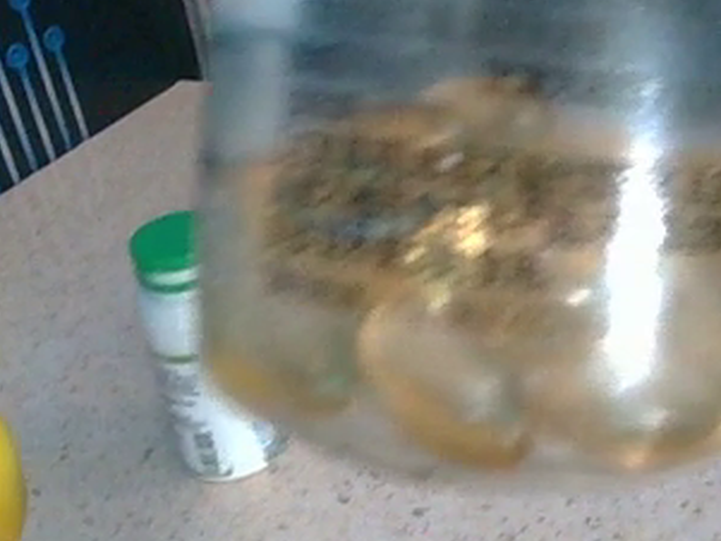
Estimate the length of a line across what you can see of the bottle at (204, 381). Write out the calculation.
Actual span: about 11.3 cm
Endpoints: (141, 225), (243, 475)
Span in the image = sqrt((243 - 141)^2 + (475 - 225)^2) = 270 px
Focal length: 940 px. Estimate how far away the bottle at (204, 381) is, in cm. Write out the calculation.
Depth = focal length * actual span / span in the image = 940 * 11.3 / 270 = 39.3 cm
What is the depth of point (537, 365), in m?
0.060
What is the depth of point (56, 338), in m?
0.495
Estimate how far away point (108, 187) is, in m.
0.658
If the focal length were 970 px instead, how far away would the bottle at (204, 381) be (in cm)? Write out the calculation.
Depth = focal length * actual span / span in the image = 970 * 11.3 / 270 = 40.6 cm
